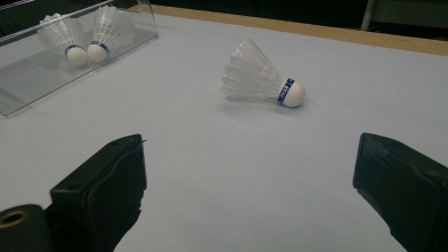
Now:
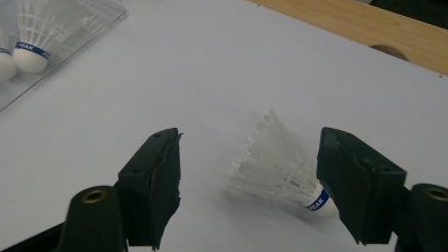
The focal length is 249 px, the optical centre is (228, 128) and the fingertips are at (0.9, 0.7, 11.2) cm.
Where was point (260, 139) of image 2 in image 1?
[239, 54]
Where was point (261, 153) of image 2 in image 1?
[240, 61]
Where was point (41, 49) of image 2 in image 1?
[105, 46]
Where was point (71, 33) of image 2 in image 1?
[121, 43]
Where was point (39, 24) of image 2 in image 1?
[106, 31]
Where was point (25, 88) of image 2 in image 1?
[89, 70]
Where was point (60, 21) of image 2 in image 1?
[118, 33]
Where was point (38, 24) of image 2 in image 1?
[106, 31]
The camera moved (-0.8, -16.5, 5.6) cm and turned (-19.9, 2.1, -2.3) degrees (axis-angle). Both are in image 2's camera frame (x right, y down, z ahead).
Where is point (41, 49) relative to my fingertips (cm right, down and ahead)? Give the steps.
In image 1: (105, 46)
Lens distortion: small
Corrected for the turn = (105, 46) rotated by (19.9, -2.1, 2.3) degrees = (71, -78)
Disparity in y = -78 - 49 = -127 px
Pixels from centre = -78 - 128 = -206 px
Depth = (focal length * move down - pixels from centre * move ahead) / disparity = (249 * (-16.5) - (-206) * 5.6) / (-127) = (-4108.5 - (-1153.6)) / (-127) = -2954.9 / (-127) = 23.3 cm
Right of the camera: about -17.7 cm
Down from the camera: about -7.5 cm
Offset = (right, down, depth) - fingertips = (-17.7, -7.5, 23.3) - (0.9, 0.7, 11.2) = (-18.6, -8.2, 12.1) cm
Between the fingers? no
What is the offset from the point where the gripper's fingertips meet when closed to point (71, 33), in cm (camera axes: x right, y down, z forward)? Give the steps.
In image 1: (121, 43)
Lens distortion: small
Corrected for the turn = (121, 43) rotated by (19.9, -2.1, 2.3) degrees = (91, -81)
Disparity in y = -81 - 33 = -114 px
Pixels from centre = -81 - 128 = -209 px
Depth = (focal length * move down - pixels from centre * move ahead) / disparity = (249 * (-16.5) - (-209) * 5.6) / (-114) = (-4108.5 - (-1170.4)) / (-114) = -2938.1 / (-114) = 25.8 cm
Right of the camera: about -16.5 cm
Down from the camera: about -10.0 cm
Offset = (right, down, depth) - fingertips = (-16.5, -10.0, 25.8) - (0.9, 0.7, 11.2) = (-17.4, -10.7, 14.6) cm
Between the fingers? no
